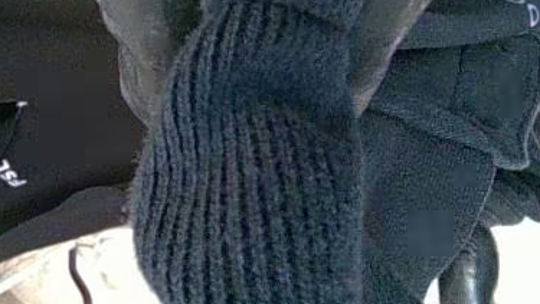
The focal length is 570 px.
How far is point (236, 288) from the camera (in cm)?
5.6
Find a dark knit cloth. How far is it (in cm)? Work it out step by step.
Pixel: (254, 249)
Edges: (135, 228), (360, 167)
Size in the image = sqrt((360 - 135)^2 + (228 - 167)^2) = 233 px
True size ≈ 2.4 cm
Depth = focal length * true size / size in the image = 570 * 2.4 / 233 = 5.9 cm
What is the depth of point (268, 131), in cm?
5.5
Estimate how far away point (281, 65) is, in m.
0.056
